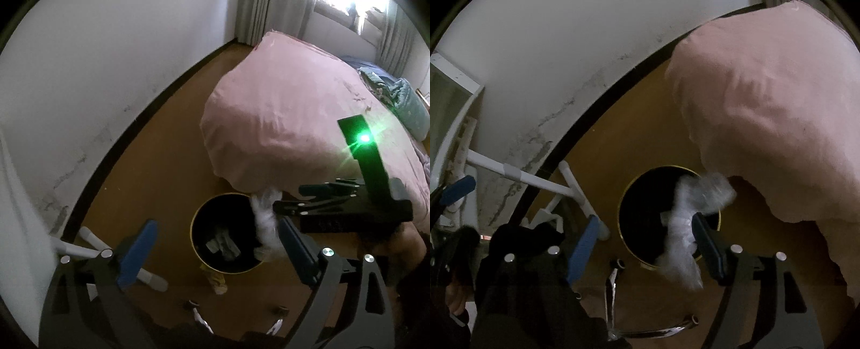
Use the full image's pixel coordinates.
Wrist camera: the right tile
between the bin at column 623, row 236 and the spot at column 619, row 141 which is further from camera
The spot at column 619, row 141

How far from the camera would you say the spot at column 746, row 148 is?
Roughly 22.6 centimeters

The spot at column 576, row 88 closer than 41 centimeters to the lens?
No

What depth does the camera see the spot at column 625, row 121 at?
Roughly 79.1 centimeters

Looking at this photo, what's the depth of the spot at column 641, row 164?
Roughly 68.2 centimeters

How far into the scene is the spot at column 512, row 141, counting from the camera?
Roughly 61.1 centimeters

The bin at column 623, row 236 to the spot at column 512, row 141, how far?
Roughly 73.2 centimeters

